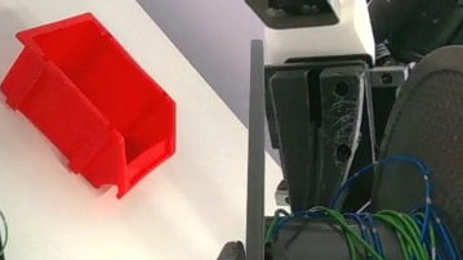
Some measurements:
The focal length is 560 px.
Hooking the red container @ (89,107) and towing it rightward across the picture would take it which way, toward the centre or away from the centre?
toward the centre
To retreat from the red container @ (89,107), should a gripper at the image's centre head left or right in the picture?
right
